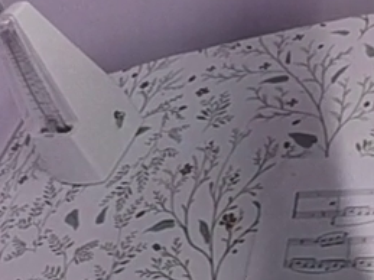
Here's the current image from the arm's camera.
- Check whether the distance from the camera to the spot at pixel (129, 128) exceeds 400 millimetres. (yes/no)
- yes
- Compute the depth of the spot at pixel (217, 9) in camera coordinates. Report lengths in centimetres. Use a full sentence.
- The distance from the camera to the spot at pixel (217, 9) is 67.2 centimetres.
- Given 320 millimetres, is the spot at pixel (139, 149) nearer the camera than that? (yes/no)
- no
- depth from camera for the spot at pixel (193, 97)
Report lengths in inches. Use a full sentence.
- The spot at pixel (193, 97) is at a depth of 22.8 inches.
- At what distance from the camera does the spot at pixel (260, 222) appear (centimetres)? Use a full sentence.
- Along the camera's viewing axis, the spot at pixel (260, 222) is 39.4 centimetres out.
